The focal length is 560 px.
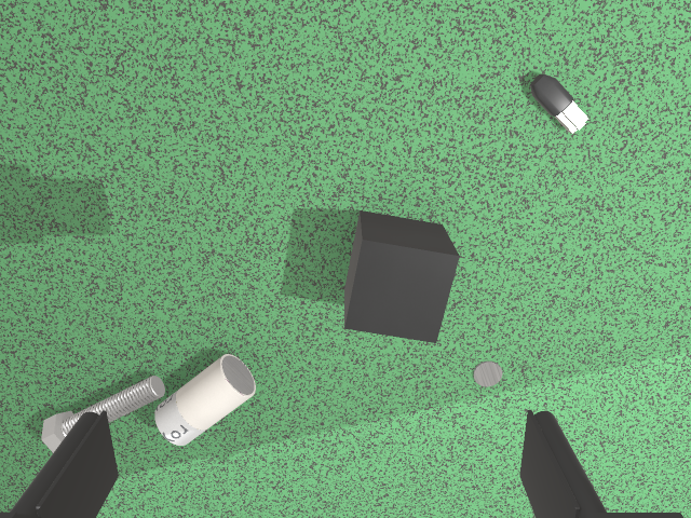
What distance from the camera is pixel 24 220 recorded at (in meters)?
0.347

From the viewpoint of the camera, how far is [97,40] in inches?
12.21

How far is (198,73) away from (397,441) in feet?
0.924

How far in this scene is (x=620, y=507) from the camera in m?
0.429

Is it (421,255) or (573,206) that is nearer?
(421,255)

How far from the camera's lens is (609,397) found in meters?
0.393

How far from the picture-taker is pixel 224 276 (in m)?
0.361

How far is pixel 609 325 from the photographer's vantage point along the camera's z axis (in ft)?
1.223

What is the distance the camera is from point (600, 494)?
42.4cm

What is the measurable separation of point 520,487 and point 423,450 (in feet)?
0.270

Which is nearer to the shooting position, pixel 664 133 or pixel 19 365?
pixel 664 133

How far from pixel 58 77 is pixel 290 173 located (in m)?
0.141

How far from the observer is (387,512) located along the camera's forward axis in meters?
0.430

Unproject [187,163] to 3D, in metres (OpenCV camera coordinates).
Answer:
(-0.094, -0.057, 0.335)

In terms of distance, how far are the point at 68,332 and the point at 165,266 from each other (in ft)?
0.281

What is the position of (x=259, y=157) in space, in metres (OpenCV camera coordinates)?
(-0.051, -0.061, 0.333)

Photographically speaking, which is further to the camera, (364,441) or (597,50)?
(364,441)
